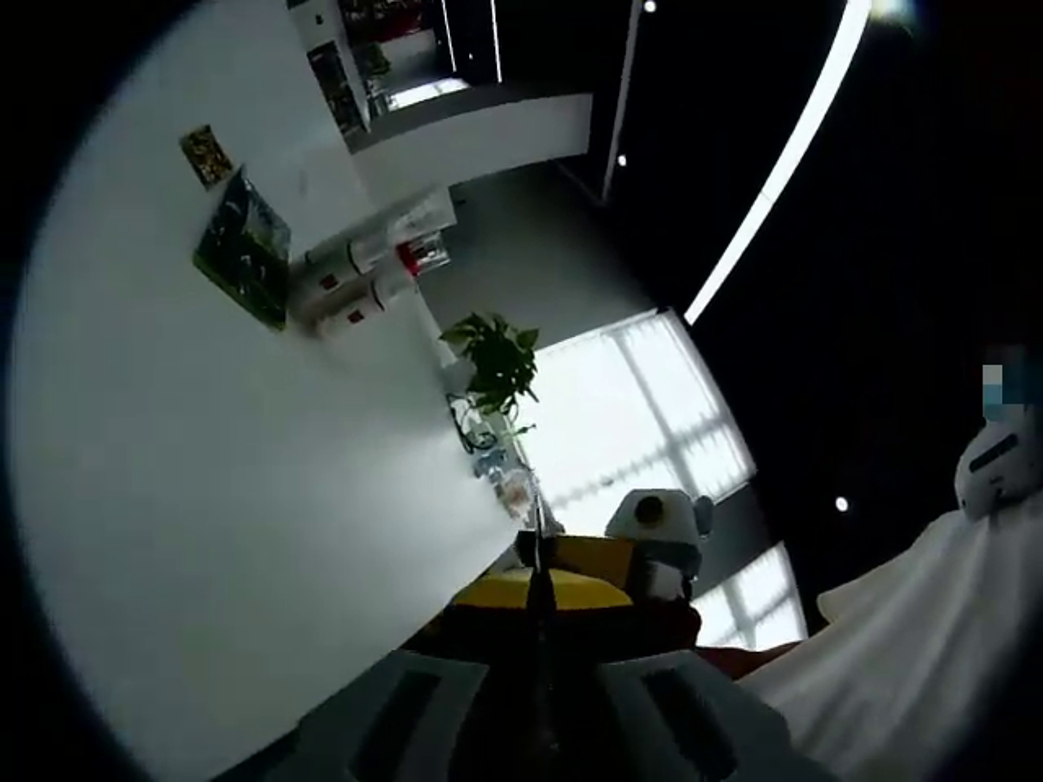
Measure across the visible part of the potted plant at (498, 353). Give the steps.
True span ≈ 32.3 cm
Opposite edges: (480, 314), (517, 394)
Span in pixels = √((517 − 480)² + (394 − 314)²) = 88 px
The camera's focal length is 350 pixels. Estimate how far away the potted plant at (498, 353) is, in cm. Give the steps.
Depth = focal length × true span ÷ span in pixels = 350 × 32.3 ÷ 88 = 128.5 cm
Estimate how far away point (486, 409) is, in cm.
132.6
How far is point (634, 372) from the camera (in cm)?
272.7
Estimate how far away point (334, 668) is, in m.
0.14
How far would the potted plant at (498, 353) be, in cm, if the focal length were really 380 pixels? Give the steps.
Depth = focal length × true span ÷ span in pixels = 380 × 32.3 ÷ 88 = 139.5 cm
